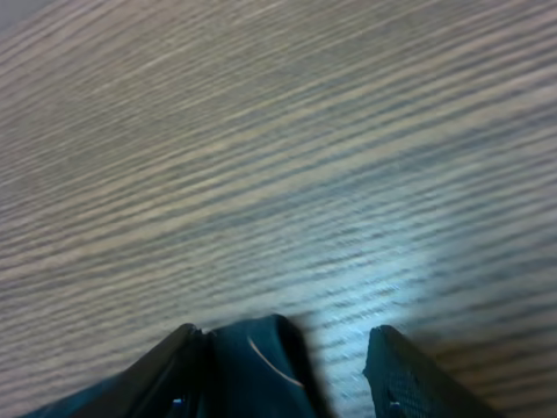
How far is the spot at pixel (389,100) located from the spot at pixel (290,148)? Give it in centimetres.
roughly 3.6 centimeters
How far is the spot at pixel (202,400) located from the spot at pixel (440,83)? Give it in centimetres.
roughly 11.9 centimeters
How far is the spot at pixel (364,254) located from the spot at pixel (338,230)? Give it in centimetres.
roughly 1.1 centimeters
please estimate depth for the spot at pixel (540,380)
Give it in centimetres.
Roughly 8.6 centimeters.
Depth estimate for the spot at pixel (338,230), please. Give it in centimetres.
Approximately 11.4 centimeters.
Please report the distance between the lens and the spot at pixel (364,254). Give it in centimetres.
Roughly 10.9 centimeters.
